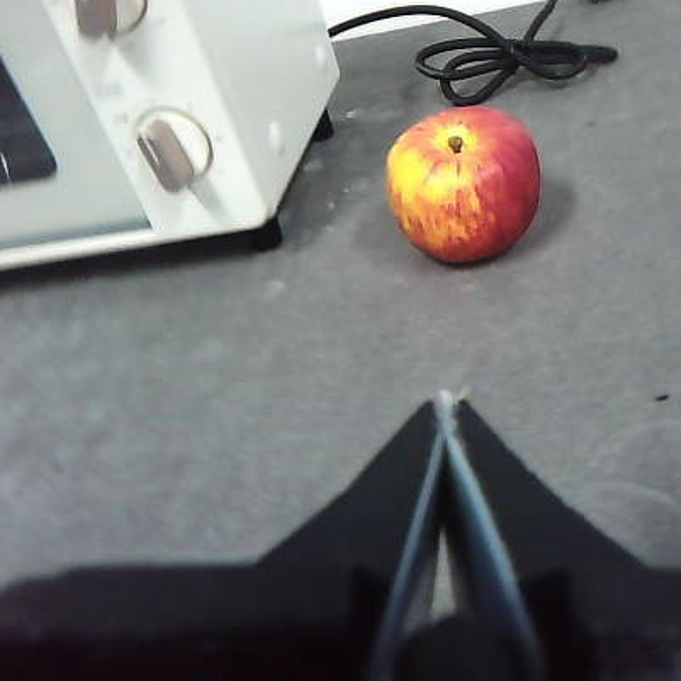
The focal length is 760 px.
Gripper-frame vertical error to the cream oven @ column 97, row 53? Up: 3.8 cm.
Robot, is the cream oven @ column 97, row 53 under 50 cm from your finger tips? Yes.
